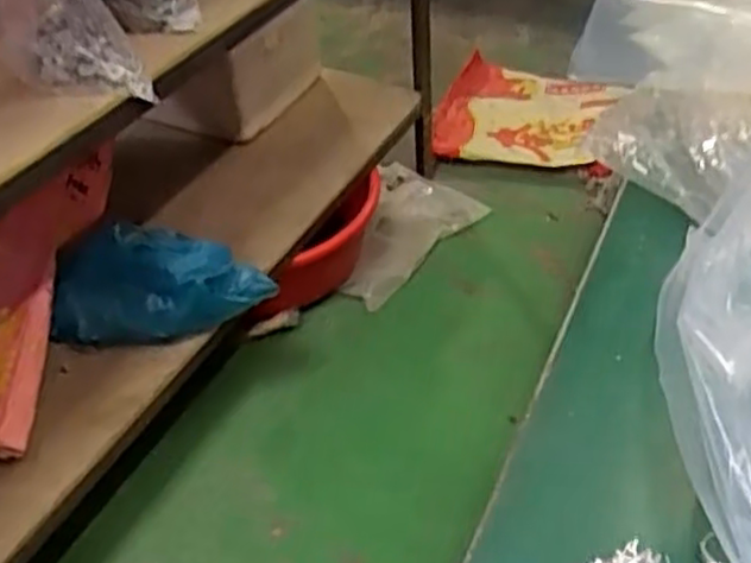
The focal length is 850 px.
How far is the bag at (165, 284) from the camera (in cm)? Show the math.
Opposite edges: (55, 286), (277, 286)
True size: about 29.7 cm
Size in pixels = 277 - 55 = 222 px
Distance from the camera = focal length * true size / size in pixels = 850 * 29.7 / 222 = 113.7 cm
